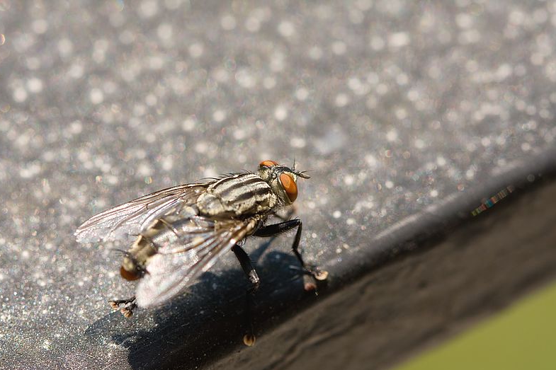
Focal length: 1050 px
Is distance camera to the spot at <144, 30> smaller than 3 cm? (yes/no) No.
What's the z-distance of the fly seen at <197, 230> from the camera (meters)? Approx. 0.054 m.
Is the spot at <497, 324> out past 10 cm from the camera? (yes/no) No.
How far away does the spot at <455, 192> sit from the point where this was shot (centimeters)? Approx. 6.0 cm.
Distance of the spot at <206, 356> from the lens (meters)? Approx. 0.053 m.
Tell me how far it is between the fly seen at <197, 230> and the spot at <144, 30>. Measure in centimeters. Approx. 2.1 cm.
